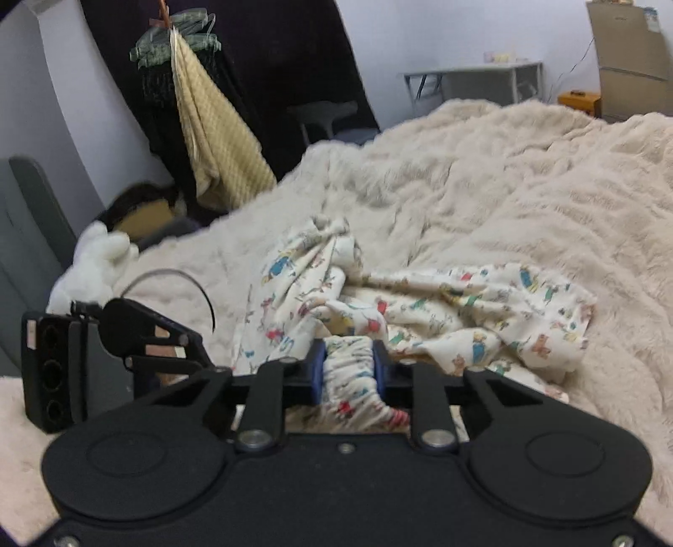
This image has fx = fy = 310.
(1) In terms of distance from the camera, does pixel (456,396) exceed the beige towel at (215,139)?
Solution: no
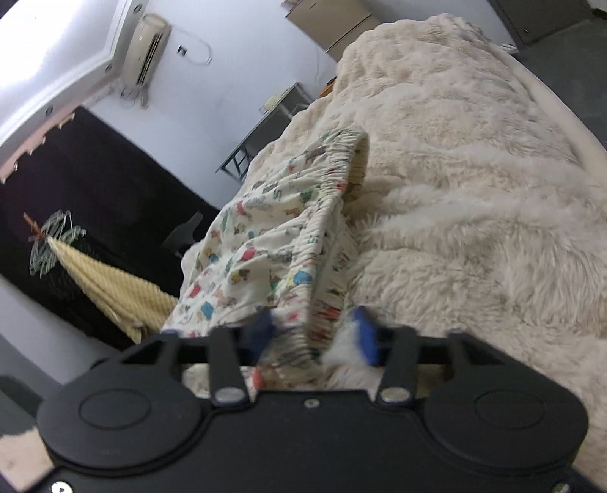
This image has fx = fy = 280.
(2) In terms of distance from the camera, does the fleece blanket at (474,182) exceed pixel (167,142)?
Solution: no
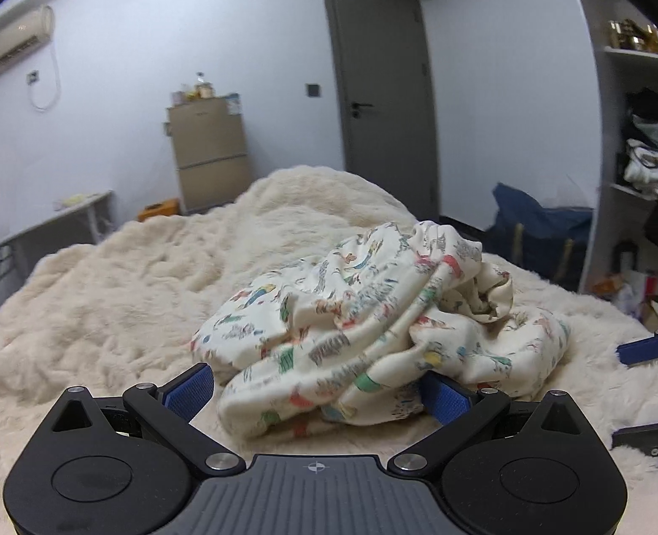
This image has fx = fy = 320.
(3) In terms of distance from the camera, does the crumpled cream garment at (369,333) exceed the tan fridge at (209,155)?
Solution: no
